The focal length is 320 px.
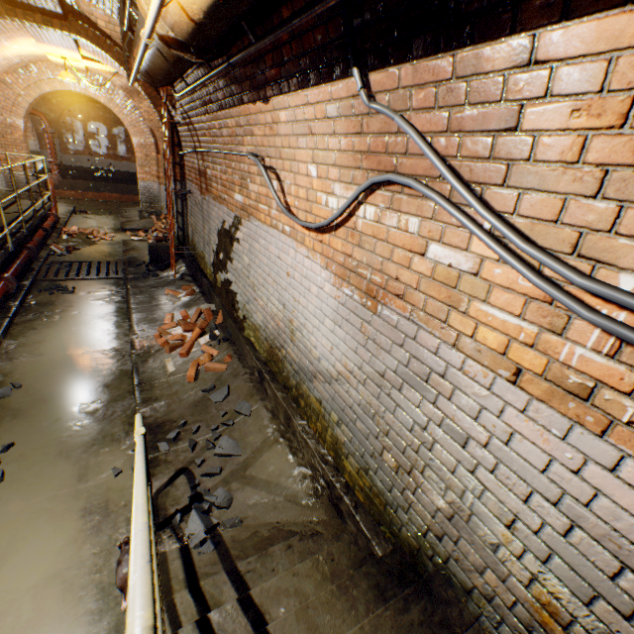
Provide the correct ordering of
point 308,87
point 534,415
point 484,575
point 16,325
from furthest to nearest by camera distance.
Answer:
1. point 16,325
2. point 308,87
3. point 484,575
4. point 534,415

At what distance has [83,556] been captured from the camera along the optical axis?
8.19 feet

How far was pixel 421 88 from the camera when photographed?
1.41 meters

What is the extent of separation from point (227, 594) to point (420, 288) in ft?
7.34

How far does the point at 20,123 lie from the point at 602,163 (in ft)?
48.6

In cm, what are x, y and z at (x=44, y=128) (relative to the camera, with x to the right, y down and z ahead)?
(-930, -643, 1080)

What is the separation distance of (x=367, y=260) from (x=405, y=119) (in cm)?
79

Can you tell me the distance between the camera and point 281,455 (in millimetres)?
3088

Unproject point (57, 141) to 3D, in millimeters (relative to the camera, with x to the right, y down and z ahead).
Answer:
(-17327, -11761, 21203)

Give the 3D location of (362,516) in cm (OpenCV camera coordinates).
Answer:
(33, 148, 236)

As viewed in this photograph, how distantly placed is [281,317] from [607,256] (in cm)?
275

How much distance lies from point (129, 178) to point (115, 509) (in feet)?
88.4

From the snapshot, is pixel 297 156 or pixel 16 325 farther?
pixel 16 325

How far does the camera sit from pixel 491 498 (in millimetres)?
1493

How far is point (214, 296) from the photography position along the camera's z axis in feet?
18.6

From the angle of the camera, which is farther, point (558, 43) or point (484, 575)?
point (484, 575)

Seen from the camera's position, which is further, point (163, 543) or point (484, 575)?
point (163, 543)

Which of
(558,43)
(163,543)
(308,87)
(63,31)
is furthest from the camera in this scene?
(63,31)

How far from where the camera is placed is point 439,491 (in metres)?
1.77

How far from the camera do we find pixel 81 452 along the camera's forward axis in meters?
3.31

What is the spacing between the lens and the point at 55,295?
6.36m

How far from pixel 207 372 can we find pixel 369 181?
348 centimetres

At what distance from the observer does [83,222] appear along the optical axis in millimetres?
11953
